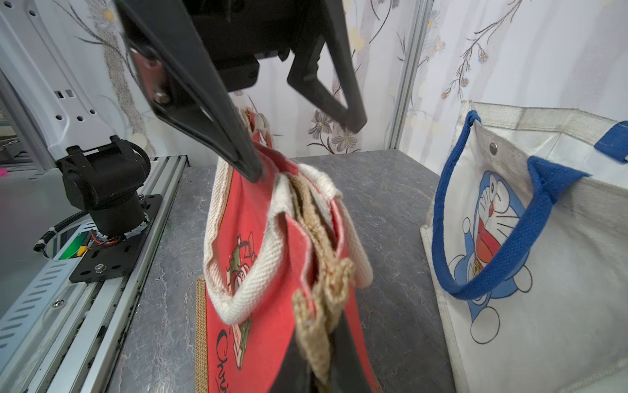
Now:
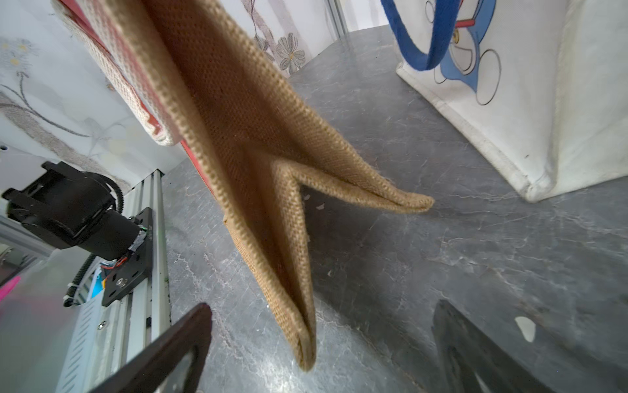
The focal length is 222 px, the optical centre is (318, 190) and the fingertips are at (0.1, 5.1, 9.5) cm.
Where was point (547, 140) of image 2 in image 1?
out of view
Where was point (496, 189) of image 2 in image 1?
out of view
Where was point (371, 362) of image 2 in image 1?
out of view
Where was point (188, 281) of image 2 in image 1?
[158, 313]
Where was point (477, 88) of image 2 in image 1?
[474, 321]
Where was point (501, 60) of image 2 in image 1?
[500, 328]
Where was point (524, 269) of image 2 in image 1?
out of view
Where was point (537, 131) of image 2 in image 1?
out of view
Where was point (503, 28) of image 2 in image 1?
[511, 312]
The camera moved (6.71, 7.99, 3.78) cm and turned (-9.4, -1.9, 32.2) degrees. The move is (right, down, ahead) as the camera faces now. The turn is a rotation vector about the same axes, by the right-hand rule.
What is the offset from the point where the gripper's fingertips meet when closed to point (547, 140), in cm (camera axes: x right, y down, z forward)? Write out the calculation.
Match in image 1: out of view, so can't triangulate
Depth by eye ≈ 16.1 cm
Right of the camera ≈ 16.6 cm
Down from the camera ≈ -3.4 cm
Offset = (right, down, depth) - fingertips = (16.6, -3.4, 16.1) - (0.1, 5.1, 9.5) = (16.5, -8.5, 6.6) cm
Between the fingers? no
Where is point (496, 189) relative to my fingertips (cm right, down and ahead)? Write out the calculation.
Match in image 1: out of view, so can't triangulate
Depth by eye ≈ 19.3 cm
Right of the camera = (x - centre x) × depth / focal length = (496 - 318) × 19.3 / 222 = 15.5 cm
Down from the camera = (y - centre y) × depth / focal length = (189 - 190) × 19.3 / 222 = -0.1 cm
Offset = (right, down, depth) - fingertips = (15.5, -0.1, 19.3) - (0.1, 5.1, 9.5) = (15.4, -5.2, 9.8) cm
Between the fingers? no
